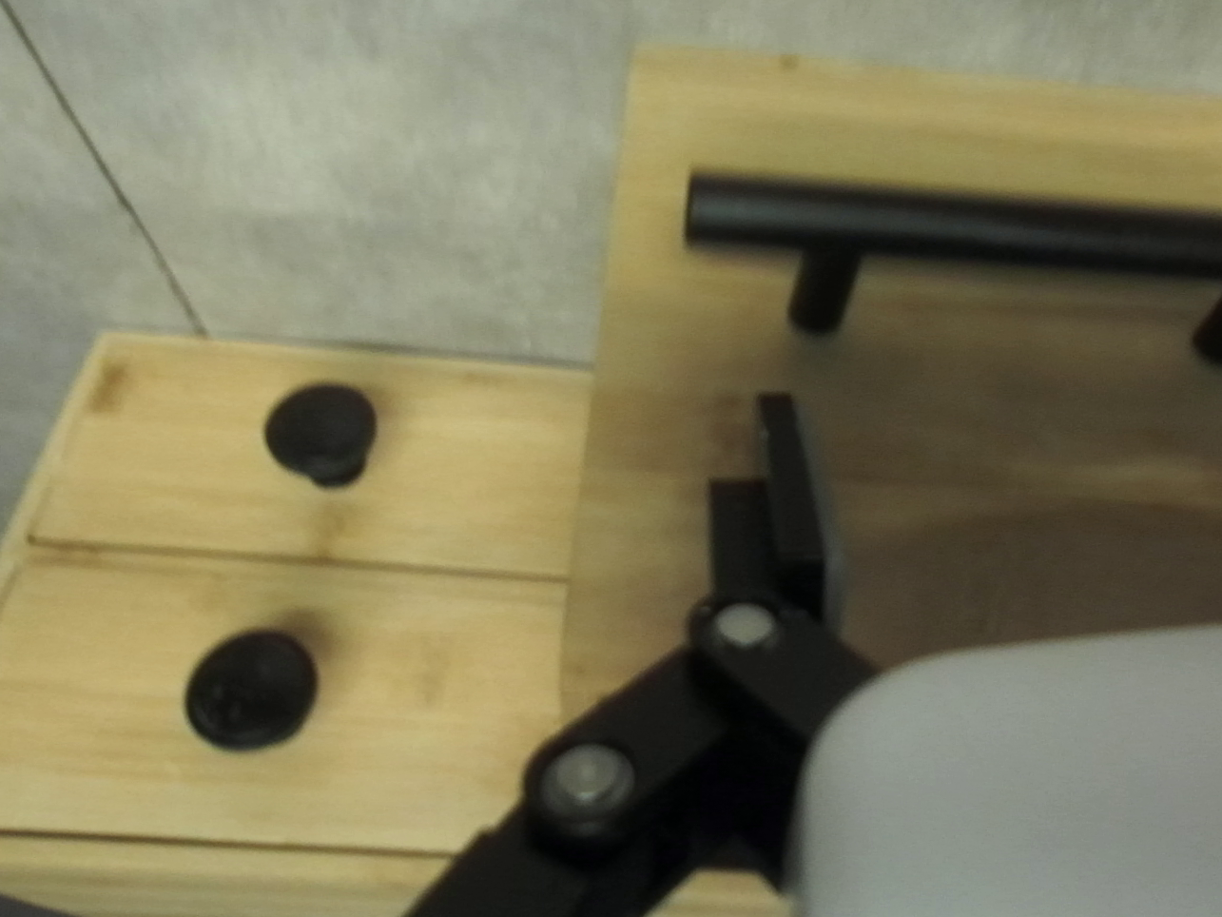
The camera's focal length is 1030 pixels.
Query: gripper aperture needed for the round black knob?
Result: 31 mm
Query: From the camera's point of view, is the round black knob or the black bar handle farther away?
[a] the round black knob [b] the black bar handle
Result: a
